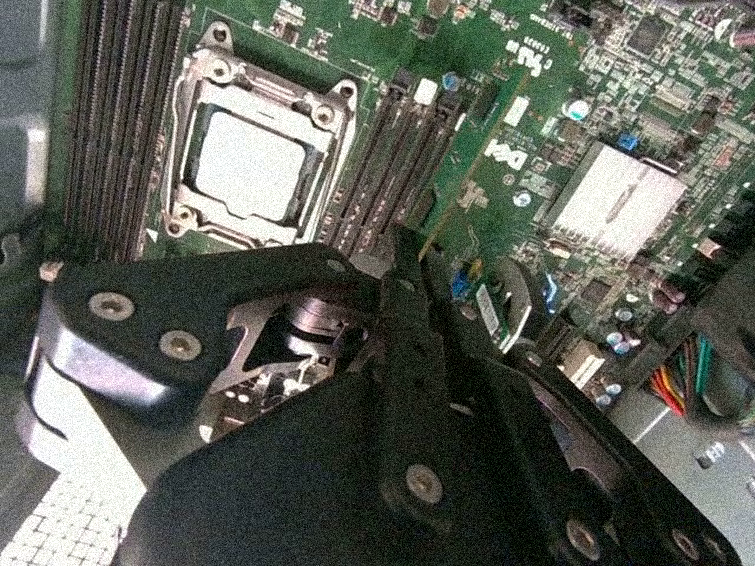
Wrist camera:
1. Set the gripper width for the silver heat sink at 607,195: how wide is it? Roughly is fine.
Close to 46 millimeters.
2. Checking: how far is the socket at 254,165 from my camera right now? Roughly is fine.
I'd estimate 210 millimeters.
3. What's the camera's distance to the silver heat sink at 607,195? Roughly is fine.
Roughly 206 millimeters from the viewpoint.
